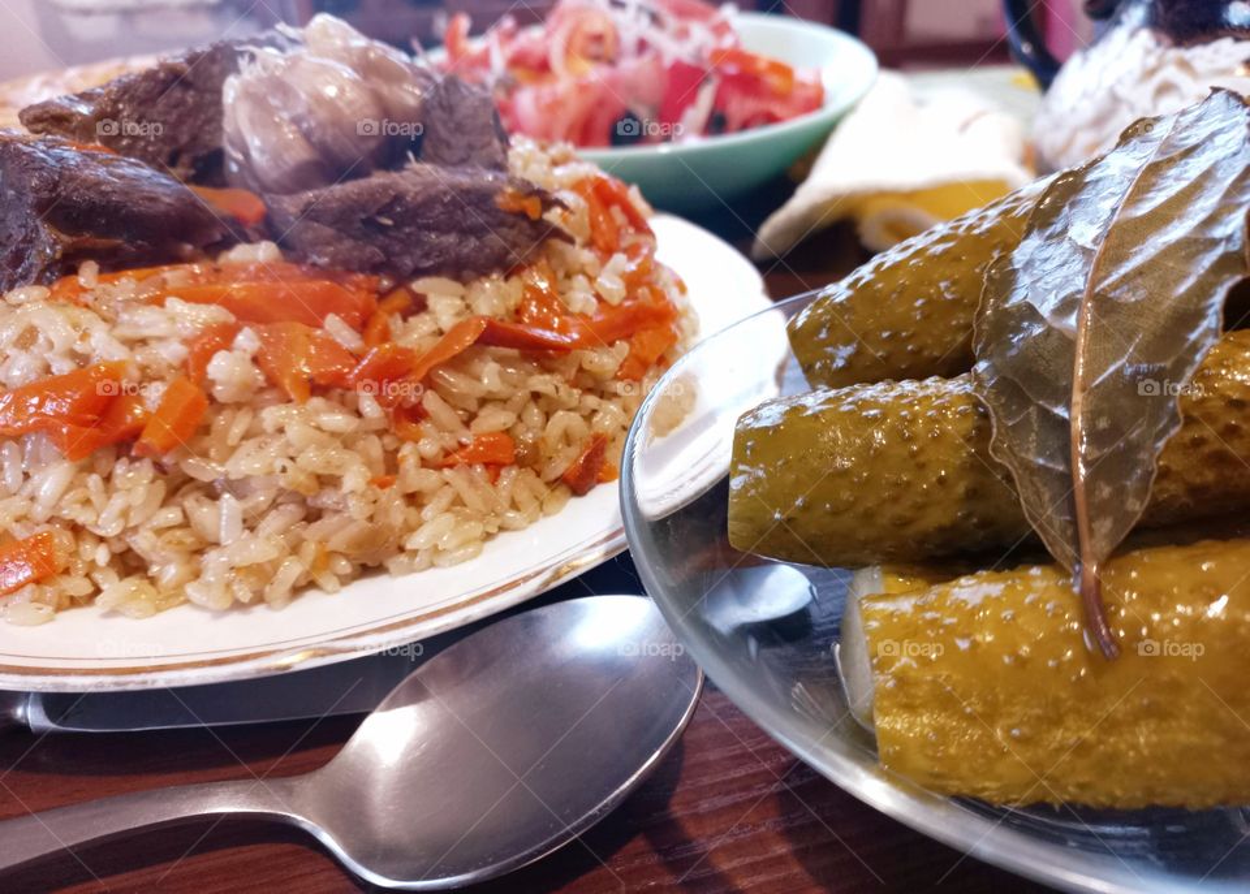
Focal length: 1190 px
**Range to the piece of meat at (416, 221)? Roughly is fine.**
308 mm

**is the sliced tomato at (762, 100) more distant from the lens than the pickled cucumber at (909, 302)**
yes

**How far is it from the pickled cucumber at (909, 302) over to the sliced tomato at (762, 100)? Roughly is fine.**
288 mm

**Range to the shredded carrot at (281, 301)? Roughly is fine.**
300 mm

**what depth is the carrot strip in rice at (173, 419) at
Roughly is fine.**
278 mm

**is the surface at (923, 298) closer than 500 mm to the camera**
yes

